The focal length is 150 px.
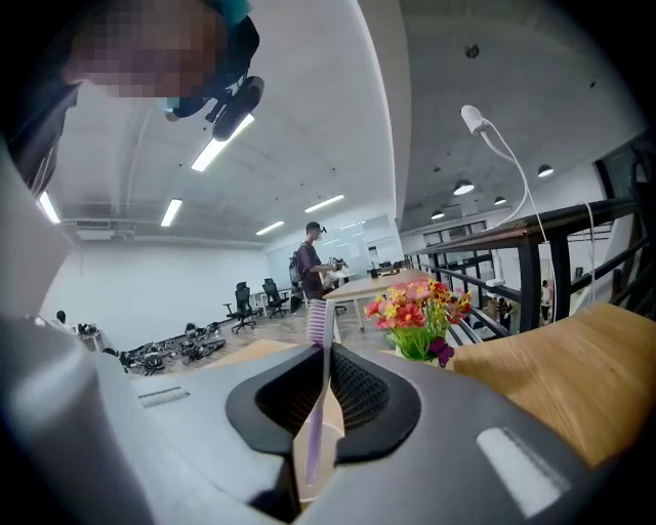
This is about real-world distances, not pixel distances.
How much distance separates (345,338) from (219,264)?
16.138 feet

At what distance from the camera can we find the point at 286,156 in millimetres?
2869

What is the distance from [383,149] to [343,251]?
3.166m

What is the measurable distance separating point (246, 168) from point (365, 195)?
359.9 centimetres

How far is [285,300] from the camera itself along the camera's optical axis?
4.237m

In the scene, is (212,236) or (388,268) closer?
(388,268)

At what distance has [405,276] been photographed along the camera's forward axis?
1.575 m

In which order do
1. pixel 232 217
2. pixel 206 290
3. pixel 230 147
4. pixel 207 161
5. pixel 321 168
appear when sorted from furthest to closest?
pixel 232 217 → pixel 206 290 → pixel 321 168 → pixel 230 147 → pixel 207 161

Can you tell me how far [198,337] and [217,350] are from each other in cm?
103.4

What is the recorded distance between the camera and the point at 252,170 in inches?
117.78

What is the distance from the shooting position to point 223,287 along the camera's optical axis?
4.625 metres

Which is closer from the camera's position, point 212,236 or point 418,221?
point 212,236

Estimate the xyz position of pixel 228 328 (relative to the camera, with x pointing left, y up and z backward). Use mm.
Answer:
(2838, -1780, -3733)

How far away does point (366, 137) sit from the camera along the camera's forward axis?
273.3 cm

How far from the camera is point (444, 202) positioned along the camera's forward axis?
4.539 metres

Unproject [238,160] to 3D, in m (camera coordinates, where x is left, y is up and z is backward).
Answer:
(1.856, 2.139, -2.550)

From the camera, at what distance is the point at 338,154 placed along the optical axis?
10.383 feet

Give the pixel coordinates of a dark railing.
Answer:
[532,256]
